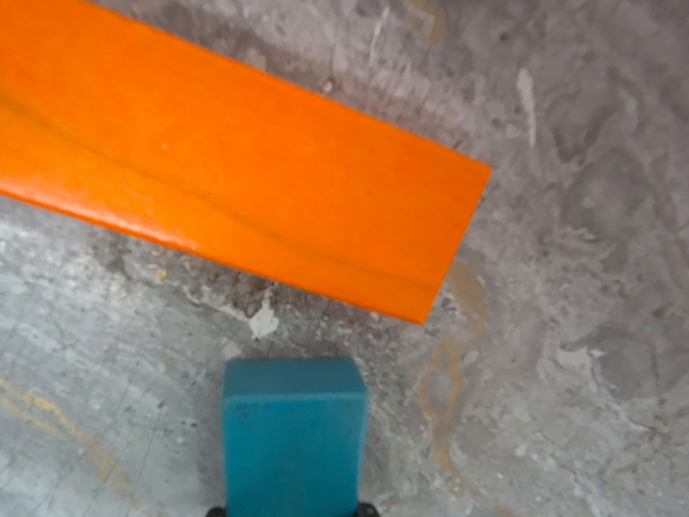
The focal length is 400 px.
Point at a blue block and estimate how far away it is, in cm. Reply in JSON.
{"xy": [294, 405], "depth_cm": 7.4}
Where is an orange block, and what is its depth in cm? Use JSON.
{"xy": [52, 102], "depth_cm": 6.0}
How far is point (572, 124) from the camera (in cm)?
7.4
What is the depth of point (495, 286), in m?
0.084
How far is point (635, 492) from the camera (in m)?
0.100
